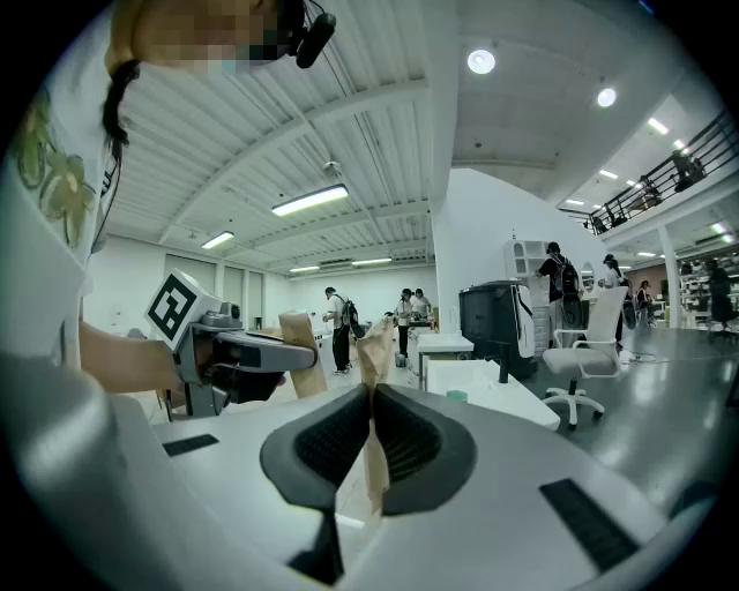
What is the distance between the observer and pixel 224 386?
0.155 metres

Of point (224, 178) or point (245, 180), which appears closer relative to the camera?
point (224, 178)

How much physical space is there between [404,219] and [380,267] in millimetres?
1731

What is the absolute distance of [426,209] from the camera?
2771mm

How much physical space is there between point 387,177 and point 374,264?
9.394ft

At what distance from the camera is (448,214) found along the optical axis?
2241 millimetres

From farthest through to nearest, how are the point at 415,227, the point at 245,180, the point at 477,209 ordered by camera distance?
the point at 415,227, the point at 477,209, the point at 245,180

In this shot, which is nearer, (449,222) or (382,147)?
(382,147)

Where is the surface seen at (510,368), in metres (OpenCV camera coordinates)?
(1.496, 0.775, 1.499)

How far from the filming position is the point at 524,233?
2.673m

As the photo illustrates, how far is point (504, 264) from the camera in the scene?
9.237 ft

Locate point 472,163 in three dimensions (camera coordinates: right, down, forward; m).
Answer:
(3.846, -5.052, 5.112)

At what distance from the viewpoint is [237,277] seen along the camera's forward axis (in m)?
4.737

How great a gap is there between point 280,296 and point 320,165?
14.751ft

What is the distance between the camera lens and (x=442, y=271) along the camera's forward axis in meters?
2.254

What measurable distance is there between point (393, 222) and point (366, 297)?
89.64 inches

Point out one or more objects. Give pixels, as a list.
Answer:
- cup (458,396)

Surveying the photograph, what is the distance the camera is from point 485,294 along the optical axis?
163.0cm
